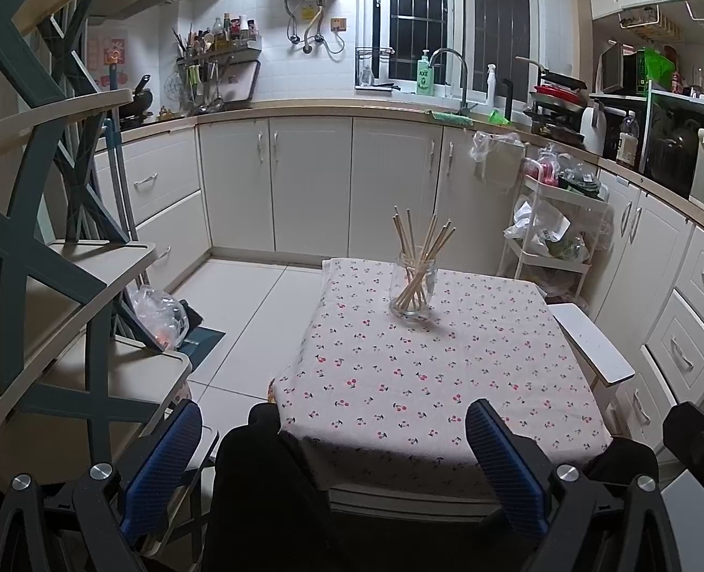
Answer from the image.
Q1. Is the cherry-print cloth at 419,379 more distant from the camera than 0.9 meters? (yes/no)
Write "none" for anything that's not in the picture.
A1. No.

